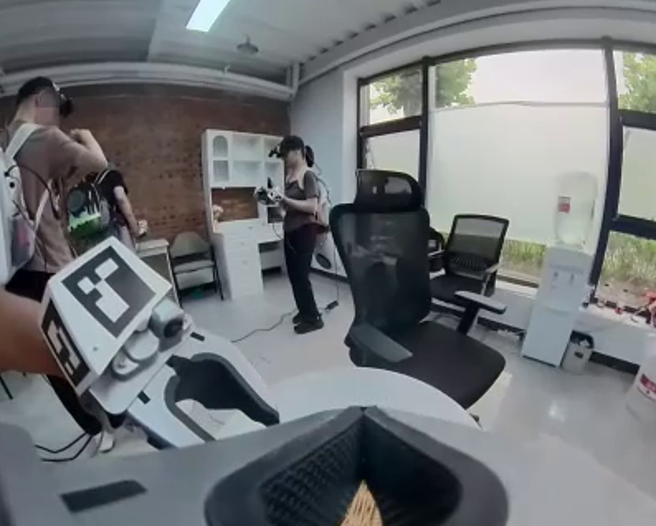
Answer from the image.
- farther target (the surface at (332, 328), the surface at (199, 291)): the surface at (199, 291)
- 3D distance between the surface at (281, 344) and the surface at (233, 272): 1.3 m
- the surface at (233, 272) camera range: 2.8 m
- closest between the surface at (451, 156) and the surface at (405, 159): the surface at (451, 156)
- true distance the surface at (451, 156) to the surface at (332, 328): 2.0 m
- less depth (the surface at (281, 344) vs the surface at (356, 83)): the surface at (281, 344)
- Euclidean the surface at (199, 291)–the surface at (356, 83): 3.2 m
